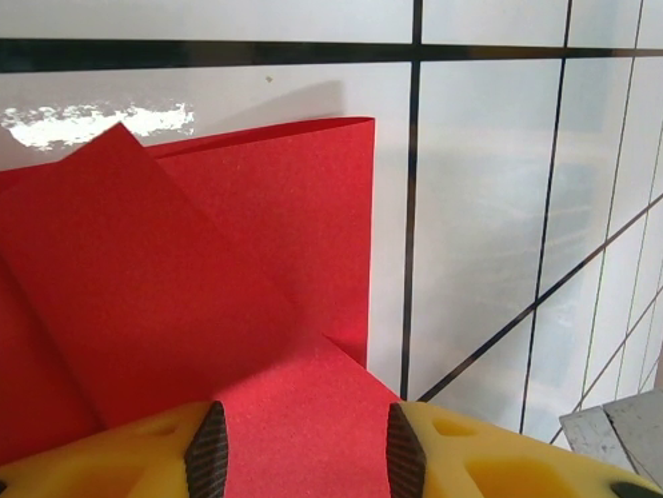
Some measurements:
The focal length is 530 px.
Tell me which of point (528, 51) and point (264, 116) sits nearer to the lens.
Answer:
point (264, 116)
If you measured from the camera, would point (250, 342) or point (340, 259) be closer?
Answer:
point (250, 342)
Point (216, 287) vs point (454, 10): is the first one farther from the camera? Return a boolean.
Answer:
false
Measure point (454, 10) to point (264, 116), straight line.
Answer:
6.8 cm
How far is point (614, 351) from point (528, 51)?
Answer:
28.2 cm
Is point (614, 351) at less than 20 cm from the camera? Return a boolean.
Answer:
false
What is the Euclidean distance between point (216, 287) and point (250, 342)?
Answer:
1.3 cm
